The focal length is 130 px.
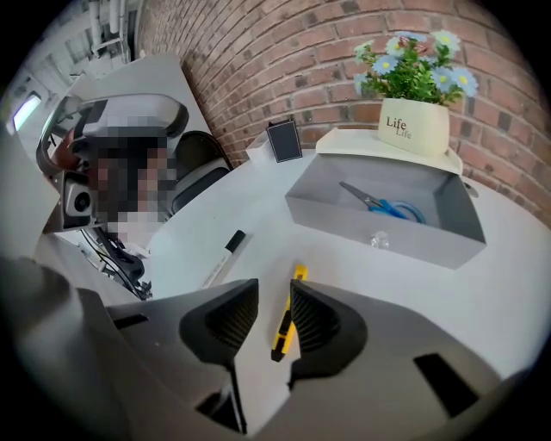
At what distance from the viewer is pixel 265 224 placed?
0.225 m

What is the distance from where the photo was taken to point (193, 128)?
1.772 ft

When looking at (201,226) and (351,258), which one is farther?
(201,226)

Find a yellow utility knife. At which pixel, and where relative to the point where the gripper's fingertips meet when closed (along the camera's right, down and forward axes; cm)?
(285, 332), offset (1.5, 5.3, -0.8)

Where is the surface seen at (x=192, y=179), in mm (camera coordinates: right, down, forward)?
(-446, -206, 598)

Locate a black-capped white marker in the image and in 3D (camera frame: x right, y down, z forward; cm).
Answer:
(223,256), at (-8.1, 5.7, 18.3)

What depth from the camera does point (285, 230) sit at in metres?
0.202

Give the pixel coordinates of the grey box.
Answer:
(422, 245)

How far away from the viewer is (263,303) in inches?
5.25

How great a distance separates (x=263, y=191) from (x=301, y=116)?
0.309 meters

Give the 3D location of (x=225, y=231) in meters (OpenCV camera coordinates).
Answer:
(-0.101, 0.025, 0.245)

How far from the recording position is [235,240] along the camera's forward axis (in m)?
0.200

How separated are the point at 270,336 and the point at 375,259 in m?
0.144

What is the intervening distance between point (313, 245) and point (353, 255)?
52 mm

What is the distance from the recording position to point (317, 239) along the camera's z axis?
0.173 meters

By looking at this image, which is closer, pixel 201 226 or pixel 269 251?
pixel 269 251

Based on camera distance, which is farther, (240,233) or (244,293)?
(240,233)

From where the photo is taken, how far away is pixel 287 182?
0.307m

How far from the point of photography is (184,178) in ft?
1.855

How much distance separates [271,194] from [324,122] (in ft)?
0.983
